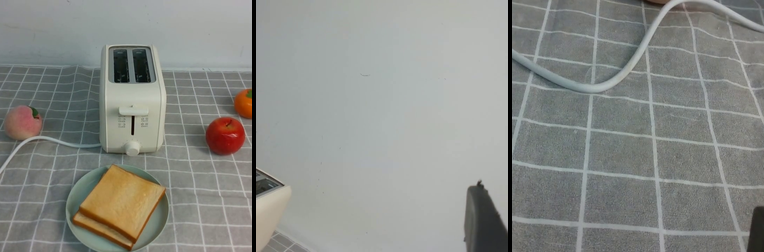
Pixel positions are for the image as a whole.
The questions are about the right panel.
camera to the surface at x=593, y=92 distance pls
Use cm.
~28.8 cm
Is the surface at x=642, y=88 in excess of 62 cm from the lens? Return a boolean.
false
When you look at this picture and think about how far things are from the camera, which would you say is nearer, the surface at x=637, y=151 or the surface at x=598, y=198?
the surface at x=598, y=198
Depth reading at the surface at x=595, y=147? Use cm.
~25.2 cm
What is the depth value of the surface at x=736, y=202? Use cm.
~25.0 cm
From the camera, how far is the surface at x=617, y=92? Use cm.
~29.8 cm
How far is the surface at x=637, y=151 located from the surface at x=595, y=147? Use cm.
~2.8 cm
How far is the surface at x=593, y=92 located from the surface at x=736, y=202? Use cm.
~12.5 cm
